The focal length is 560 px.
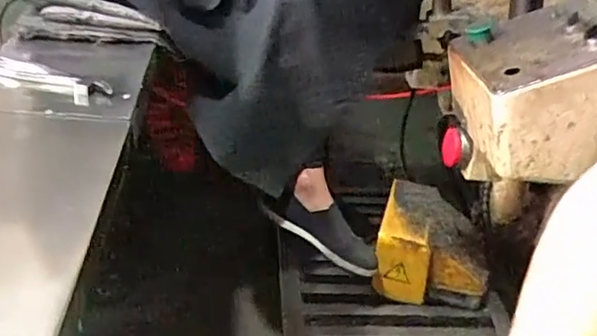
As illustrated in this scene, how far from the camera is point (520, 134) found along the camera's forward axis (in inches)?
29.55

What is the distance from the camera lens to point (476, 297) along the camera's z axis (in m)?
1.102

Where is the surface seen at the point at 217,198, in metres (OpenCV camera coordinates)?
(-0.155, 0.058, 1.084)

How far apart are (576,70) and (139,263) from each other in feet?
2.596

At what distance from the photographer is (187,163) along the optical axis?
102.6 centimetres

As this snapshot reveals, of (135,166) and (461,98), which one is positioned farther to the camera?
(135,166)

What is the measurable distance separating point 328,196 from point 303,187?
0.167 ft

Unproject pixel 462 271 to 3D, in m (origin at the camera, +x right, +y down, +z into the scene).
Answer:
(0.318, 0.201, 1.096)

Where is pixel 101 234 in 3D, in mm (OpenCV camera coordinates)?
(-358, 121, 1024)

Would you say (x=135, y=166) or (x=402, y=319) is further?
(x=402, y=319)

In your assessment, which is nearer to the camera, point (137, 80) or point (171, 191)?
point (137, 80)

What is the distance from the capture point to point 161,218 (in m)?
1.058

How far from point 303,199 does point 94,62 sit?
1.430ft

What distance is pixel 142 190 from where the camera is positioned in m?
1.027

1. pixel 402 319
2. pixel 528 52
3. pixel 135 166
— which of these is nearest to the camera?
pixel 528 52

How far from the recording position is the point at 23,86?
0.739m

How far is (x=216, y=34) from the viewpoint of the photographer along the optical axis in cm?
102.0

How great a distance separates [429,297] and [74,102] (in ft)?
2.460

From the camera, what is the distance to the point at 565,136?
2.456 ft

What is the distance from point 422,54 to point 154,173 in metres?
0.586

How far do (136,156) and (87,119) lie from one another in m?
0.315

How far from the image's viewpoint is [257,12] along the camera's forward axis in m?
1.016

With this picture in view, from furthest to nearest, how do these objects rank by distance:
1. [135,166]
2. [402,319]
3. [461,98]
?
[402,319] > [135,166] > [461,98]
